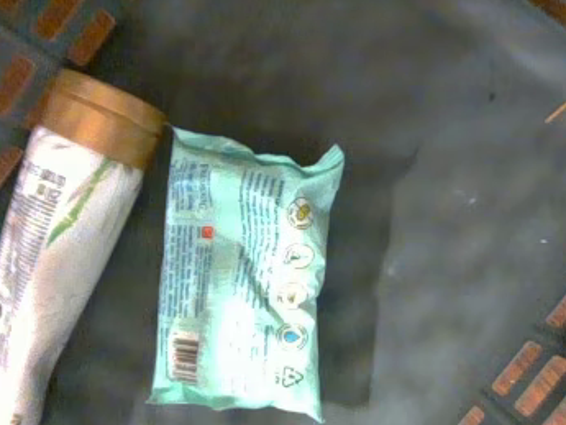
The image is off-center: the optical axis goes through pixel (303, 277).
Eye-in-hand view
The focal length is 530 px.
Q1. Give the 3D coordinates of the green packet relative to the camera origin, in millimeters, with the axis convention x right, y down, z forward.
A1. (-20, -30, 213)

